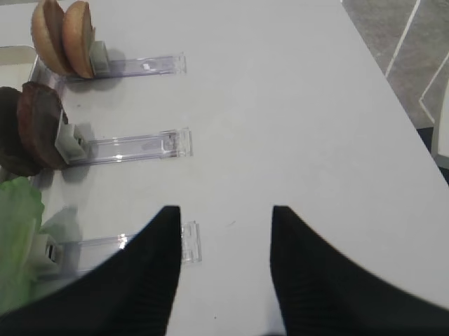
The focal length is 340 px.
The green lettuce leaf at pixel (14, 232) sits 22.5 centimeters from the gripper's fingertips.
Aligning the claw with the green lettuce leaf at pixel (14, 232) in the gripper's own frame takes 16.4 centimeters to the left and 7.9 centimeters down.
